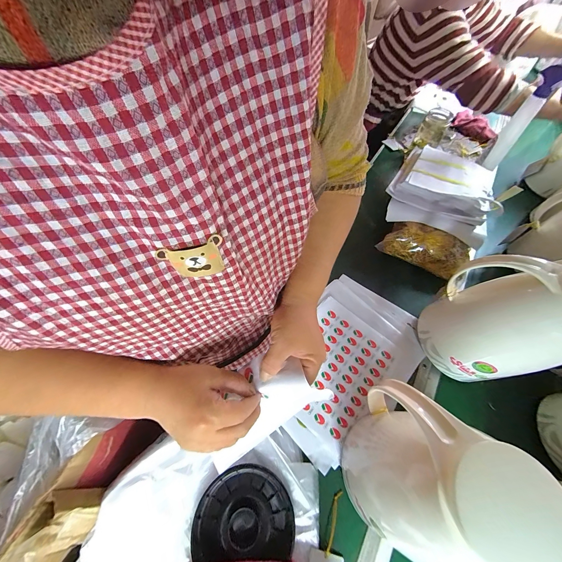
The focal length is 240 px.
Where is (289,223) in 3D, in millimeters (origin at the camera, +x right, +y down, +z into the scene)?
(8, -56, 236)

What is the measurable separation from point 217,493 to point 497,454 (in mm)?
370

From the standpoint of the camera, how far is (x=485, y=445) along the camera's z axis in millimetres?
214

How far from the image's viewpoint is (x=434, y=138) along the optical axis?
755 mm

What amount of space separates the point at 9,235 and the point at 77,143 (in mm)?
68

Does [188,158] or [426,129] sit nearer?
[188,158]

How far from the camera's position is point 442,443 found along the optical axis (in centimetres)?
22.3

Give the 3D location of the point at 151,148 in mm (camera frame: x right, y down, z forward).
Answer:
(-68, -69, 127)

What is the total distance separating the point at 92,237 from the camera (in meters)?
0.155

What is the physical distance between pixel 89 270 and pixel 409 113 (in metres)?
1.256

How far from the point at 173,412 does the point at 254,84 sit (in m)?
0.281

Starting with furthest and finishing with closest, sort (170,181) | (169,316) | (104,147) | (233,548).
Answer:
(233,548)
(169,316)
(170,181)
(104,147)

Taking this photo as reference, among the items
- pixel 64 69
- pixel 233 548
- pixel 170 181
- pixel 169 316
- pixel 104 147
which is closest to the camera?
pixel 64 69

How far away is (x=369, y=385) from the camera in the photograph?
45.8 cm

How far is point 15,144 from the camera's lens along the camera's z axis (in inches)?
4.76

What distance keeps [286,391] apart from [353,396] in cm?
22.2

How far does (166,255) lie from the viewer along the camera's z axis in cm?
17.5

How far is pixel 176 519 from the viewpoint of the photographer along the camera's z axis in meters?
0.358

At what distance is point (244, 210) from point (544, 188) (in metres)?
0.981

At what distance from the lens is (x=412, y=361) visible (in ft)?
1.574

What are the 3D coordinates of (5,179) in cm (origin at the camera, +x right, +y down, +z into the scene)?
(-14.1, -5.2, 12.4)

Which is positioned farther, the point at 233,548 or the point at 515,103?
the point at 515,103
